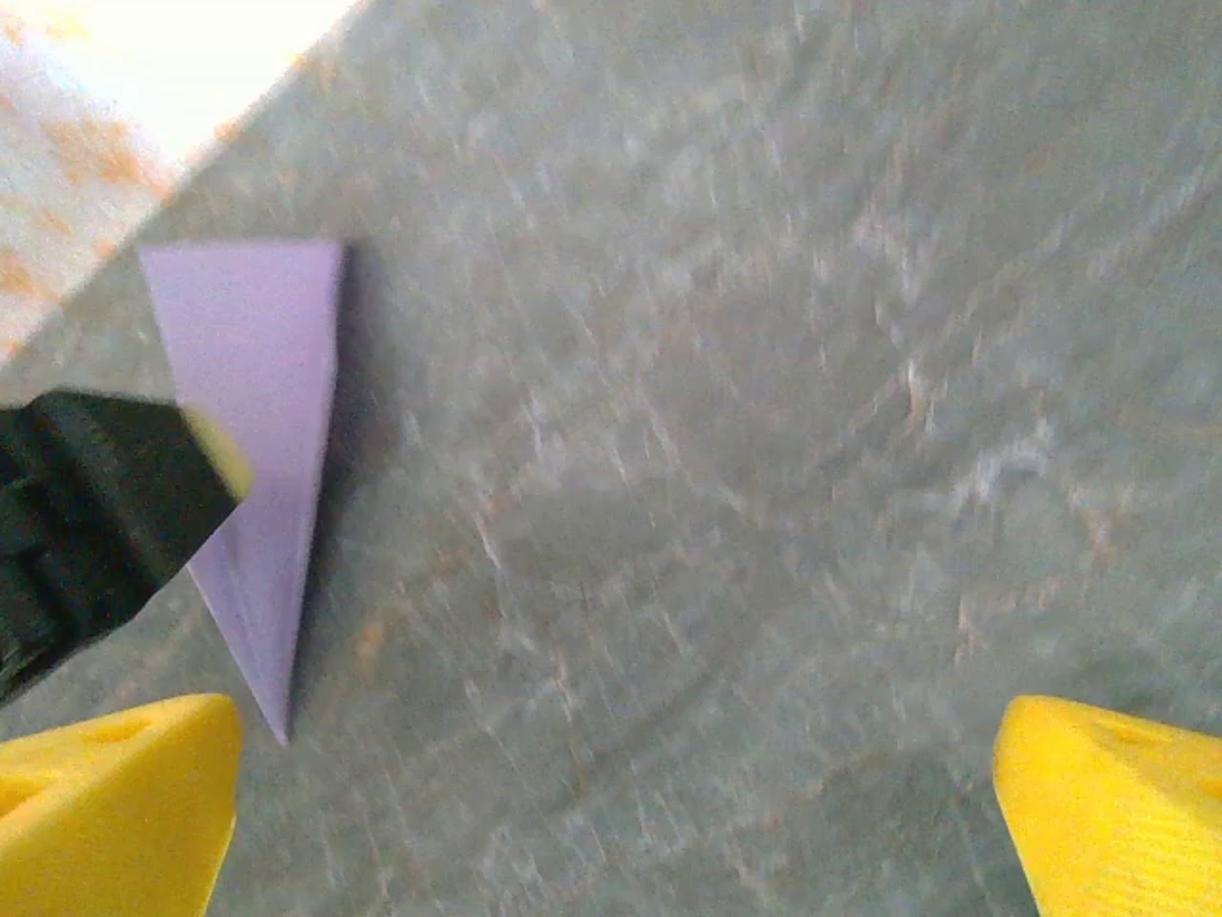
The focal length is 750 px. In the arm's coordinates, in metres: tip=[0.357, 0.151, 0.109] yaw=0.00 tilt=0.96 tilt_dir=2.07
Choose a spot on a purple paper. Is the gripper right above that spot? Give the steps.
Purple paper: pixel (243, 310)
Going straight down, the gripper lands at: (859, 729)
Gap right in the image ≈ -0.282 m
Gap up in the image ≈ 0.196 m
Image right, in the arm's axes = (cos(yaw), sin(yaw)) = (cos(0.00), sin(0.00)) = (1.000, 0.000)
Image up, in the arm's axes = (-sin(yaw), cos(yaw)) = (0.000, 1.000)
Move = gap right × image right + gap up × image up = -0.282 × (1.000, 0.000) + 0.196 × (0.000, 1.000) = (-0.282, 0.196) m
New position = tip + move = (0.357, 0.151) + (-0.282, 0.196) = (0.075, 0.347) m
Distance to move = √((-0.282)² + 0.196²) = 0.343 m
Lined up (within 0.02 m)? 0.343 ≥ 0.02, so no
